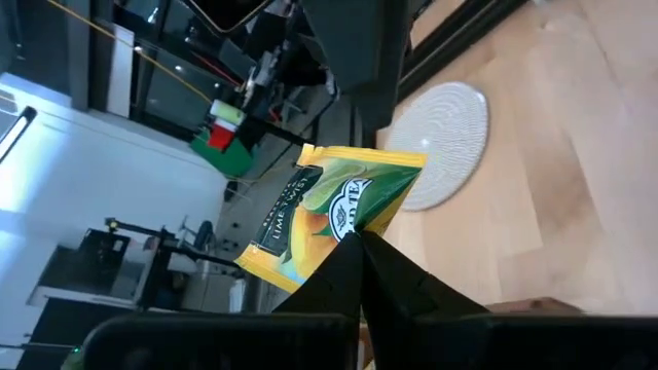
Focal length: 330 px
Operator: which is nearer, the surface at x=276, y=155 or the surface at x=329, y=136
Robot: The surface at x=329, y=136
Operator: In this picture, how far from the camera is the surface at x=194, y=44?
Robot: 3.47 meters
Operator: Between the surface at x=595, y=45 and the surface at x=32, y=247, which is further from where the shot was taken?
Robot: The surface at x=32, y=247
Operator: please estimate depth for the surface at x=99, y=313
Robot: 2.81 meters
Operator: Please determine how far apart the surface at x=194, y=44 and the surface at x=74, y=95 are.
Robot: 1.50 meters
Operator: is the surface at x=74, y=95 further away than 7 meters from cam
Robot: No
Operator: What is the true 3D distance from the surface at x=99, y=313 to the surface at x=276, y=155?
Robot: 2.16 meters
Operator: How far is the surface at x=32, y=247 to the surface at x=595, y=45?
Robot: 4.31 meters
